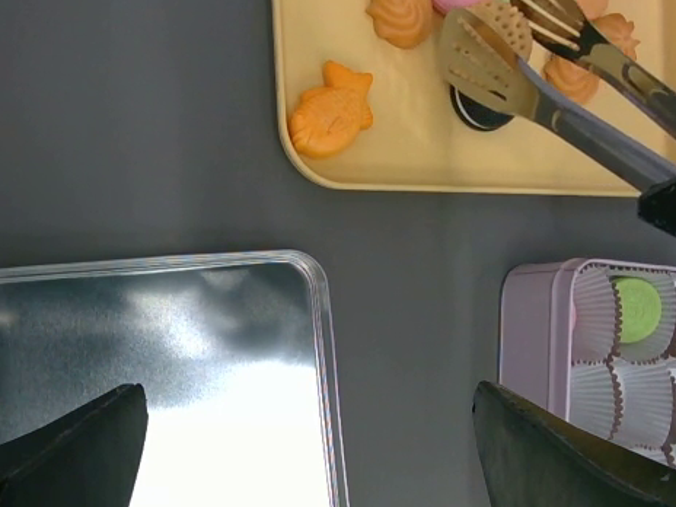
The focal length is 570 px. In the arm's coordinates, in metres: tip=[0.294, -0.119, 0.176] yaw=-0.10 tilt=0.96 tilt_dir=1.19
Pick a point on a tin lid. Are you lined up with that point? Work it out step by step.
Tin lid: at (158, 411)
Spot straight below the gripper: (198, 369)
Error right in the picture ≈ -0.021 m
Error up in the picture ≈ -0.020 m
Picture right, in the arm's axes = (cos(yaw), sin(yaw)) = (cos(-0.10), sin(-0.10)) = (0.995, -0.100)
Picture up, in the arm's axes = (-sin(yaw), cos(yaw)) = (0.100, 0.995)
Move = error right × picture right + error up × picture up = -0.021 × (0.995, -0.100) + (-0.020) × (0.100, 0.995) = (-0.023, -0.018) m
New position = tip + move = (0.294, -0.119) + (-0.023, -0.018) = (0.271, -0.137) m
Length of the move = √((-0.023)² + (-0.018)²) = 0.029 m
Lined up (within 0.02 m)? 0.029 ≥ 0.02, so no
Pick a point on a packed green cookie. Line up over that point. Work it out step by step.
Packed green cookie: at (637, 308)
Spot straight below the gripper: (198, 369)
Error right in the picture ≈ 0.281 m
Error up in the picture ≈ 0.037 m
Picture right, in the arm's axes = (cos(yaw), sin(yaw)) = (cos(-0.10), sin(-0.10)) = (0.995, -0.100)
Picture up, in the arm's axes = (-sin(yaw), cos(yaw)) = (0.100, 0.995)
Move = error right × picture right + error up × picture up = 0.281 × (0.995, -0.100) + 0.037 × (0.100, 0.995) = (0.283, 0.009) m
New position = tip + move = (0.294, -0.119) + (0.283, 0.009) = (0.577, -0.110) m
Length of the move = √(0.283² + 0.009²) = 0.283 m
Lined up already (within 0.02 m)? 0.283 ≥ 0.02, so no
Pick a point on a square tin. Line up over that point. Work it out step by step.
Square tin: at (533, 338)
Spot straight below the gripper: (198, 369)
Error right in the picture ≈ 0.195 m
Error up in the picture ≈ 0.017 m
Picture right, in the arm's axes = (cos(yaw), sin(yaw)) = (cos(-0.10), sin(-0.10)) = (0.995, -0.100)
Picture up, in the arm's axes = (-sin(yaw), cos(yaw)) = (0.100, 0.995)
Move = error right × picture right + error up × picture up = 0.195 × (0.995, -0.100) + 0.017 × (0.100, 0.995) = (0.196, -0.003) m
New position = tip + move = (0.294, -0.119) + (0.196, -0.003) = (0.490, -0.122) m
Length of the move = √(0.196² + (-0.003)²) = 0.196 m
Lined up already (within 0.02 m)? 0.196 ≥ 0.02, so no
